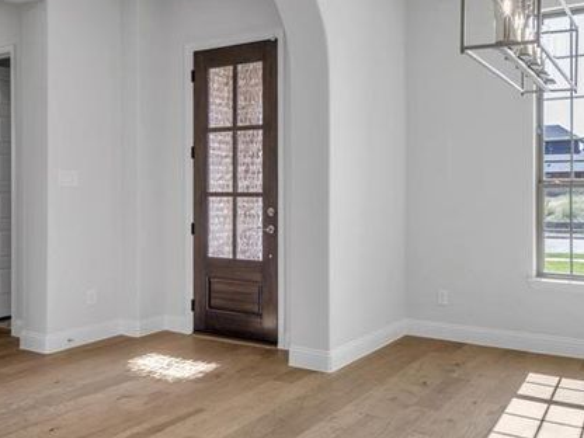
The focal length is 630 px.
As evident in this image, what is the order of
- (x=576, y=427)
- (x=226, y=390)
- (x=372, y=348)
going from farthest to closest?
(x=372, y=348)
(x=226, y=390)
(x=576, y=427)

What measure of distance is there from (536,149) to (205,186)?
270 centimetres

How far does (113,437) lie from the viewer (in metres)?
3.29

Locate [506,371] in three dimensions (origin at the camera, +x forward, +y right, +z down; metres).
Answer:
(4.17, 1.45, 1.02)

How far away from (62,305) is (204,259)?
3.66ft

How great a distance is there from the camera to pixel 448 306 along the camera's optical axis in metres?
5.03

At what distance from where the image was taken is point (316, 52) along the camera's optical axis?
165 inches

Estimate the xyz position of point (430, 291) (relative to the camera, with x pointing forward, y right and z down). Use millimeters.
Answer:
(5123, 1150, 590)

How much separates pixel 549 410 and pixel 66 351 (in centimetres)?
349

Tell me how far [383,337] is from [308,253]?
3.50 feet

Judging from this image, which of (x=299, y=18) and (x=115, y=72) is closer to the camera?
(x=299, y=18)

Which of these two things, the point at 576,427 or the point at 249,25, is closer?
the point at 576,427

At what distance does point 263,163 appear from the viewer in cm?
502

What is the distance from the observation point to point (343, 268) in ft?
14.4

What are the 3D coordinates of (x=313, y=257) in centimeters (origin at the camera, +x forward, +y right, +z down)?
(434, 16, 26)

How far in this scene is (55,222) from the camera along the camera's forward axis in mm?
4997

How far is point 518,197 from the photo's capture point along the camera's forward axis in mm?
4620

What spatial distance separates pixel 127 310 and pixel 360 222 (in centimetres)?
221

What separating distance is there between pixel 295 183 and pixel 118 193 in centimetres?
184

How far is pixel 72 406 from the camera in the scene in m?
3.79

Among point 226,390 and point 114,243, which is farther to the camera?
point 114,243

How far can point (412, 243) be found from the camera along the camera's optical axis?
5210 millimetres

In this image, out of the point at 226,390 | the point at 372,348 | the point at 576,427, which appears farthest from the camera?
the point at 372,348
